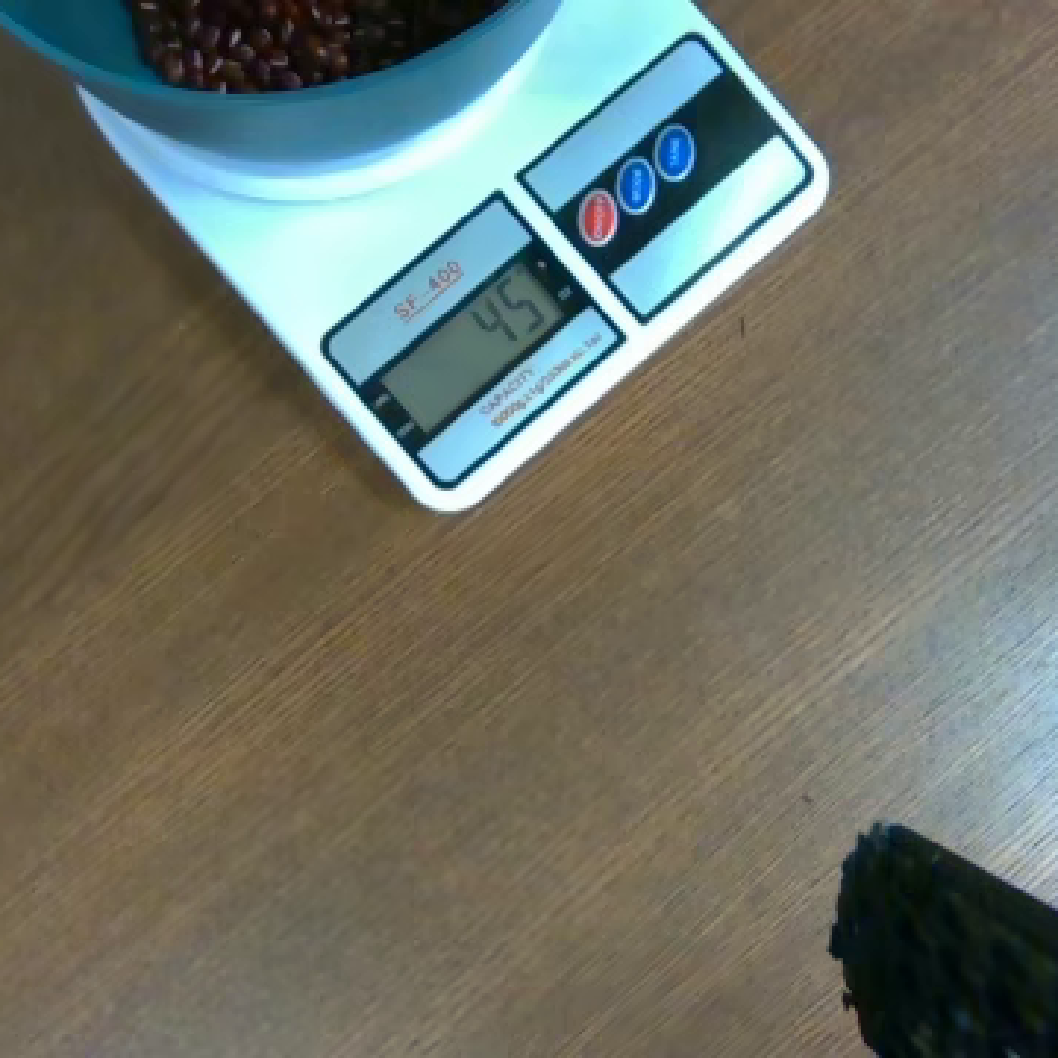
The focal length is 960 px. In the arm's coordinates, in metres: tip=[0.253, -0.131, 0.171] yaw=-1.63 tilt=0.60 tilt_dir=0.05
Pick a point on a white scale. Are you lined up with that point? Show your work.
White scale: at (477, 265)
Spot straight below the gripper: (459, 736)
Error right in the picture ≈ 0.005 m
Error up in the picture ≈ 0.132 m
Picture right, in the arm's axes = (cos(yaw), sin(yaw)) = (cos(-1.63), sin(-1.63)) = (-0.059, -0.998)
Picture up, in the arm's axes = (-sin(yaw), cos(yaw)) = (0.998, -0.059)
Move = error right · picture right + error up · picture up = 0.005 · (-0.059, -0.998) + 0.132 · (0.998, -0.059) = (0.131, -0.013) m
Target = tip + move = (0.253, -0.131) + (0.131, -0.013) = (0.384, -0.144) m
Length of the move = √(0.131² + (-0.013)²) = 0.132 m
Lined up (within 0.02 m)? 0.132 ≥ 0.02, so no
